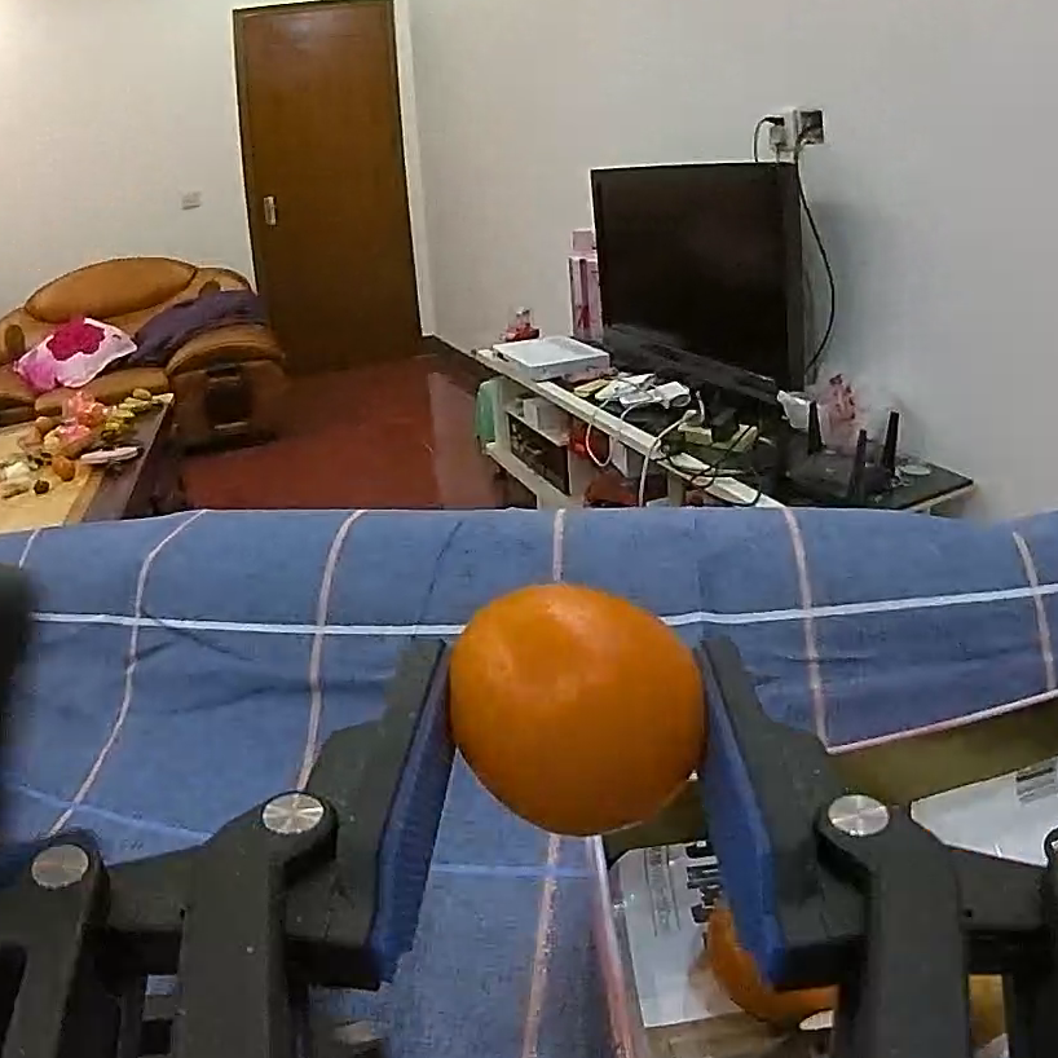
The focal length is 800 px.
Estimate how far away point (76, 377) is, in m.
2.764
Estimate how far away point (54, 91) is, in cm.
316.7
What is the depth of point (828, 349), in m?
1.589
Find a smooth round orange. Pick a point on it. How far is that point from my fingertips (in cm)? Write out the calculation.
Where the fingertips would meet: pixel (572, 677), depth ≈ 12.9 cm
Smooth round orange: pixel (574, 696), depth ≈ 10.0 cm
Ahead = object depth - fingertip depth = 10.0 - 12.9 = -2.9 cm
Right of the fingertips ≈ 0.0 cm
Down from the fingertips ≈ -0.6 cm
Total distance = sqrt(ahead^2 + right^2 + down^2) = sqrt((-2.9)^2 + 0.0^2 + (-0.6)^2) = 3.0 cm
